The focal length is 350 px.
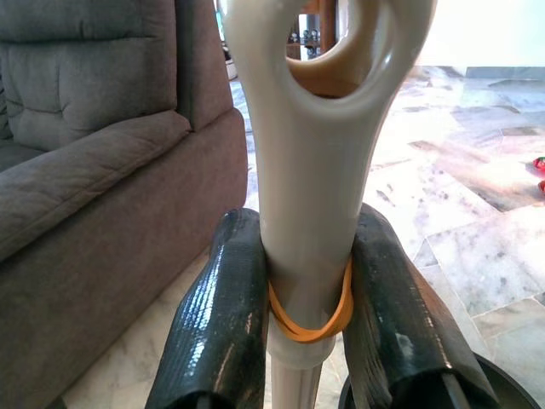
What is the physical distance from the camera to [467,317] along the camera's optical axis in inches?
35.81

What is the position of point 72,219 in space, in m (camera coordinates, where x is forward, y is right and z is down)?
(0.715, -0.415, 0.032)

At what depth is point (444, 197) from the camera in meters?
1.320

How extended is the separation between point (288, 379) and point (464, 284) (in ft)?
3.422

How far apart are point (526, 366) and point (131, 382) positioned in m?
0.949

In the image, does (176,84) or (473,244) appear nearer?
(176,84)

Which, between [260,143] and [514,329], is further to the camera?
[514,329]

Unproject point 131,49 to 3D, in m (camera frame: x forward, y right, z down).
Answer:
(0.819, -0.338, -0.362)

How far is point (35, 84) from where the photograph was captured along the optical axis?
1.000 m

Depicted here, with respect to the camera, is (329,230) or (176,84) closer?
(329,230)

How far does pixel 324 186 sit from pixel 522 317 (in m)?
1.080

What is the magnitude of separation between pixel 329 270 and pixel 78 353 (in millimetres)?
909

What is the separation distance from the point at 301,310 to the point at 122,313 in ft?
2.974

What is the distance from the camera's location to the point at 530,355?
81.7cm

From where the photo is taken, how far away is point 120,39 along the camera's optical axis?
82.0 cm

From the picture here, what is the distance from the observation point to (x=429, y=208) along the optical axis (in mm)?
1279

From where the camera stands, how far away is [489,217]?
3.935ft

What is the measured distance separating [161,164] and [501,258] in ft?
3.338

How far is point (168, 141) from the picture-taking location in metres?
0.861

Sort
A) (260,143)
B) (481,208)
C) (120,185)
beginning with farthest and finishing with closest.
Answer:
(481,208), (120,185), (260,143)

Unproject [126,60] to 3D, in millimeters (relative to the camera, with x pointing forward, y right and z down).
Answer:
(824, -352, -340)

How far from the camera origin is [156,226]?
877mm

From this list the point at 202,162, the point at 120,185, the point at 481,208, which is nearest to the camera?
the point at 120,185
